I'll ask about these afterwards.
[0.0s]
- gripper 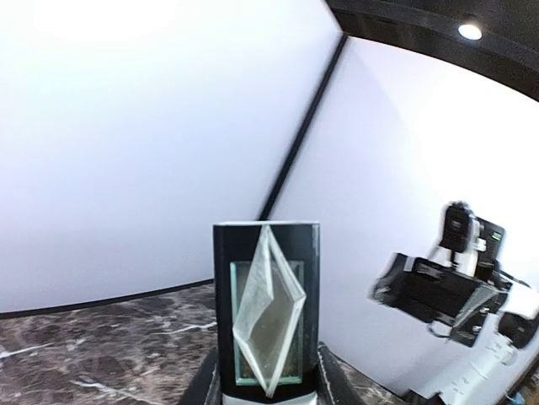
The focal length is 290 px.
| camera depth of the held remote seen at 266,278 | 3.0 inches. |
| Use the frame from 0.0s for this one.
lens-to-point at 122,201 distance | 21.7 inches. |
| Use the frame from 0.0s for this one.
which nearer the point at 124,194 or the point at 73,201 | The point at 73,201. |
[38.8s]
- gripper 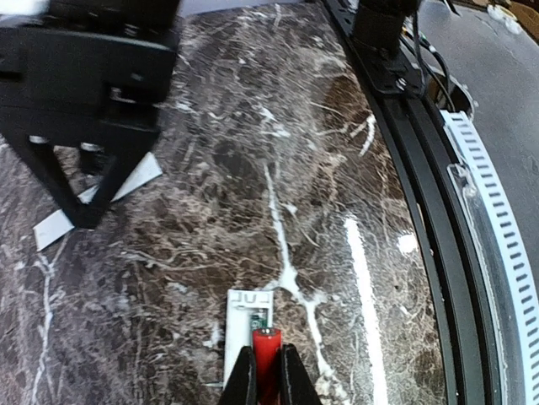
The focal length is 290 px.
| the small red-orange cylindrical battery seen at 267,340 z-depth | 3.5 inches. |
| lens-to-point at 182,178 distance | 9.9 inches. |
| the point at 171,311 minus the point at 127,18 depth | 5.0 inches. |
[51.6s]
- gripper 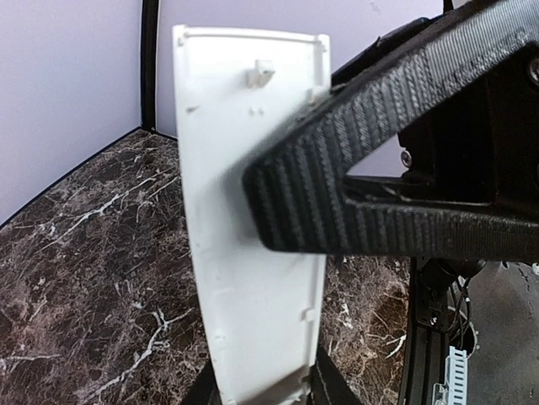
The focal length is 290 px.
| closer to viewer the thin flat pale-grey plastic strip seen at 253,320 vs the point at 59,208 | The thin flat pale-grey plastic strip seen at 253,320. |
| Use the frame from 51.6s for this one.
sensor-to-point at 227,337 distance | 2.4 inches. |
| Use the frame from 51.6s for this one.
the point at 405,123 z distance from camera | 1.6 inches. |
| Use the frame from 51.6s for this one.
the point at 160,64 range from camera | 26.2 inches. |
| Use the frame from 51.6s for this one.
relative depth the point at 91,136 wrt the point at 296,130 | 21.3 inches. |
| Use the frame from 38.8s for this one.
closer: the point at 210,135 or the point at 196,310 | The point at 196,310. |
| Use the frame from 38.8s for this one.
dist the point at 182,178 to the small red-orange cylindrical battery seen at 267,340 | 7.4 inches. |
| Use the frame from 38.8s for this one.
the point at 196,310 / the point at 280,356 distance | 5.0 inches. |
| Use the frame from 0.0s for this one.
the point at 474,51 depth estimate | 82.6 inches. |
